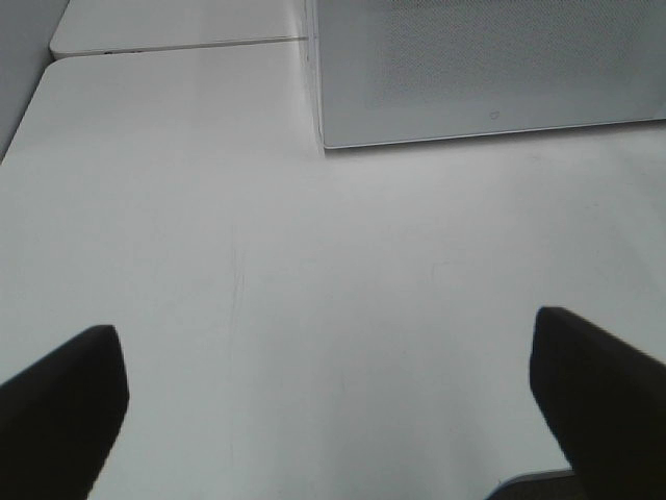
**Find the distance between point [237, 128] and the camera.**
22.5 in

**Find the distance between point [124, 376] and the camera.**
4.8 in

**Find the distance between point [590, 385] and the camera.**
3.9 in

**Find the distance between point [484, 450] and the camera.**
13.6 in

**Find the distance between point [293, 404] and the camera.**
14.5 in

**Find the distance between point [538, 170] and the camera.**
20.1 in

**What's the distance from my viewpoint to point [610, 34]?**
17.9 in

